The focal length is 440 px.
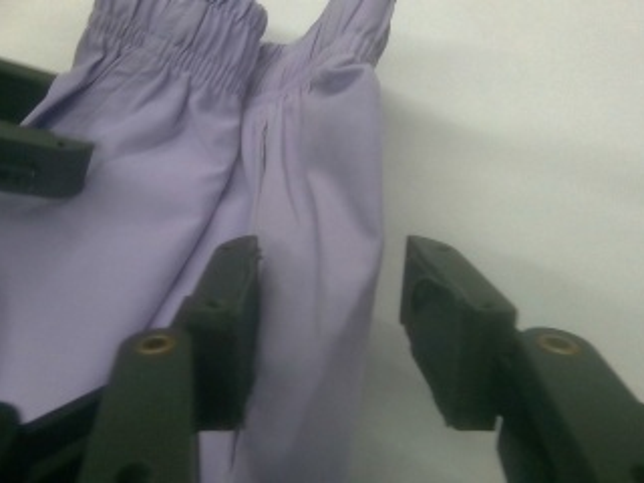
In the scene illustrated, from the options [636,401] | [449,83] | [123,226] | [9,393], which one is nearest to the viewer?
[636,401]

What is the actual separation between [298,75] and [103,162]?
79 millimetres

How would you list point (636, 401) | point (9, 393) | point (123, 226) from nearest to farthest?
point (636, 401) → point (9, 393) → point (123, 226)

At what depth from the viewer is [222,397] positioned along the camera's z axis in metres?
0.073

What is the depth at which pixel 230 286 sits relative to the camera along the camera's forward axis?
0.264 ft

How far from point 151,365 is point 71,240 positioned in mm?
111

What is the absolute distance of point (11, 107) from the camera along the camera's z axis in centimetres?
17.3

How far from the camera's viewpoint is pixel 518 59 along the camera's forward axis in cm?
18.2

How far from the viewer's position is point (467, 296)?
0.246 ft

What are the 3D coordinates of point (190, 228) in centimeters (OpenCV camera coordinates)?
(-4.5, -0.4, 14.6)

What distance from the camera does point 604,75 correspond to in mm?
172

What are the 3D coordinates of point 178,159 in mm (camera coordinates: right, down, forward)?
(-54, -30, 160)

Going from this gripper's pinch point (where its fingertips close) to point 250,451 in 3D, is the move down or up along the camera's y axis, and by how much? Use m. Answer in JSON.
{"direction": "down", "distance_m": 0.039}

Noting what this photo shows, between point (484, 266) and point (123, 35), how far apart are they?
15.7cm

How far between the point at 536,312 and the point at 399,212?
54mm

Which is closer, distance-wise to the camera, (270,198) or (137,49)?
(270,198)

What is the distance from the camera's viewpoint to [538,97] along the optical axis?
0.172m

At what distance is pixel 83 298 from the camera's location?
0.136 metres

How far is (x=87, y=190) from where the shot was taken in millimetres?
156

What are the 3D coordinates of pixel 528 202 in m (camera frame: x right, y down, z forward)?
(0.069, -0.013, 0.152)

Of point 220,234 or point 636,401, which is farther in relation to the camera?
point 220,234

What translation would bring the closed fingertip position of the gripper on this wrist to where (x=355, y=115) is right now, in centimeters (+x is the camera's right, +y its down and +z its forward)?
(0.7, -4.0, 0.6)

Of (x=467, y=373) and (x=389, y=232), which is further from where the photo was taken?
(x=389, y=232)

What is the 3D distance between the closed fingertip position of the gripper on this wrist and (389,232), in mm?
48

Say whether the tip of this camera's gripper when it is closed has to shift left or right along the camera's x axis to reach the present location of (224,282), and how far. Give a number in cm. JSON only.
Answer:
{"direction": "left", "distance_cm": 2.0}

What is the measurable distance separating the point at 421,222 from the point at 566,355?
0.297ft

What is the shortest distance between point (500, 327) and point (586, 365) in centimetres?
1.2
